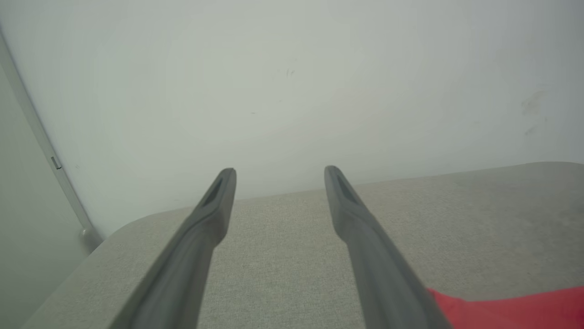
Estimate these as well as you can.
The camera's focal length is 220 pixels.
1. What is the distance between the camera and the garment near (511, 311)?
20.8 centimeters.
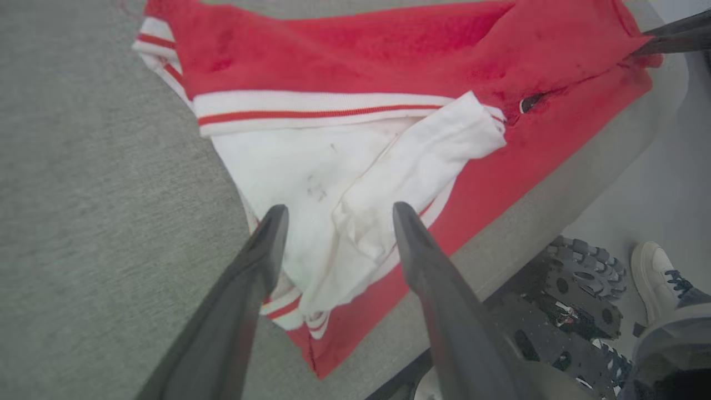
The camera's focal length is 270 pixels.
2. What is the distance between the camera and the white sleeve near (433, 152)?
15.4 centimeters.
